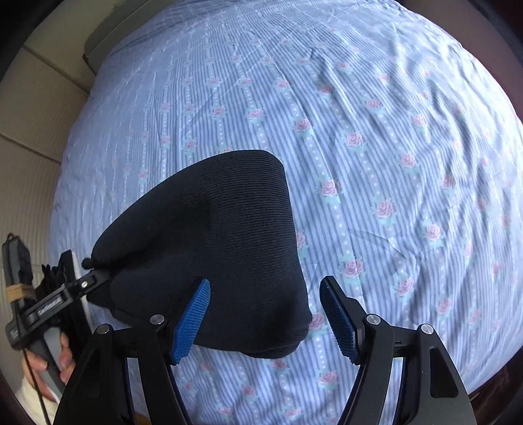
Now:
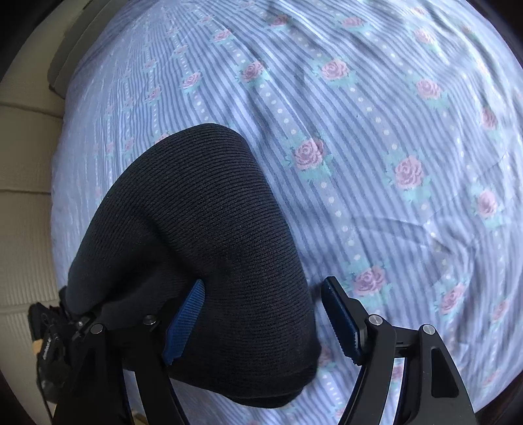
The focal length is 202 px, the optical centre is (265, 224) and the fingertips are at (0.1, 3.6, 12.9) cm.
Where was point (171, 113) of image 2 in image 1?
[237, 133]
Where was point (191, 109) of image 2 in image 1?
[254, 136]
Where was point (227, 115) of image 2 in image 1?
[281, 150]
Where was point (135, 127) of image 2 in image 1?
[197, 131]
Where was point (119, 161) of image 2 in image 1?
[177, 154]
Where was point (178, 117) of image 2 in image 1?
[243, 139]
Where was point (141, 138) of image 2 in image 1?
[205, 143]
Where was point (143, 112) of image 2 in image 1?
[207, 122]
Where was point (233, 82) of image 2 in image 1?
[288, 128]
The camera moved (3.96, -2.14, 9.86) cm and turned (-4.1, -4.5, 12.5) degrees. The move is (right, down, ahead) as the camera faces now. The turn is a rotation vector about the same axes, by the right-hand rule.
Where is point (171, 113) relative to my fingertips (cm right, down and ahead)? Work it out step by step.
Match in image 1: (237, 133)
Lens distortion: too large to triangulate
Depth by eye ~ 16.2 cm
Right of the camera ~ -9.3 cm
Down from the camera ~ -11.0 cm
From the fingertips = (right, down, depth) - fingertips = (-9.3, -11.0, 16.2) - (0.1, 3.6, 12.9) = (-9.4, -14.6, 3.3) cm
Is that point where the fingertips would close? no
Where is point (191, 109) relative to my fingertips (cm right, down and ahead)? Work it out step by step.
Match in image 1: (254, 136)
Lens distortion: too large to triangulate
Depth by eye ~ 15.2 cm
Right of the camera ~ -6.7 cm
Down from the camera ~ -10.4 cm
From the fingertips = (right, down, depth) - fingertips = (-6.7, -10.4, 15.2) - (0.1, 3.6, 12.9) = (-6.8, -14.0, 2.3) cm
Is that point where the fingertips would close? no
